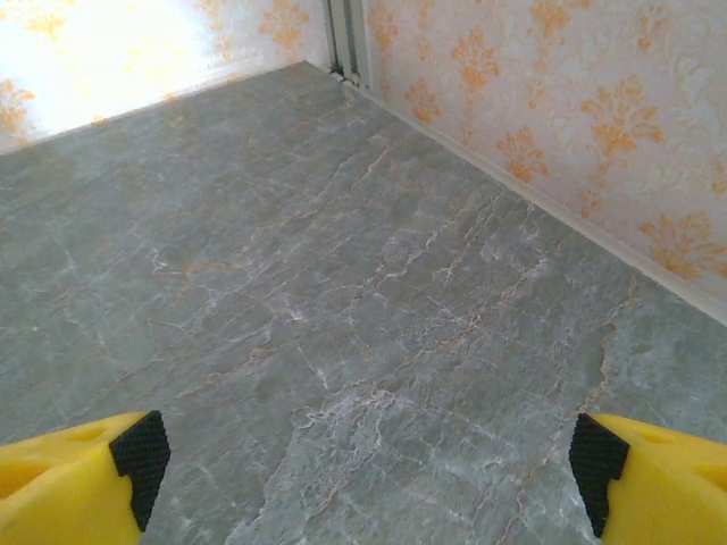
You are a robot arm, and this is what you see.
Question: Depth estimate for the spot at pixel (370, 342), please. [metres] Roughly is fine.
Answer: 0.22 metres

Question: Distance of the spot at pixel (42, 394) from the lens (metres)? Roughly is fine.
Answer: 0.22 metres

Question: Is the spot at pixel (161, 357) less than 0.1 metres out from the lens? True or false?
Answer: False

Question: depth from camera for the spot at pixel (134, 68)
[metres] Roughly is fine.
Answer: 0.43 metres

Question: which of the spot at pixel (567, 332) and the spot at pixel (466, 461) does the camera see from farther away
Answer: The spot at pixel (567, 332)

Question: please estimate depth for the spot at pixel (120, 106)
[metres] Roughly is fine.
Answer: 0.44 metres

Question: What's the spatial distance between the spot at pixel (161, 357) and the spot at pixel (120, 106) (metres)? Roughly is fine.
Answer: 0.33 metres

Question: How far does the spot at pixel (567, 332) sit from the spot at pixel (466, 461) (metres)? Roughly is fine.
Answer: 0.08 metres

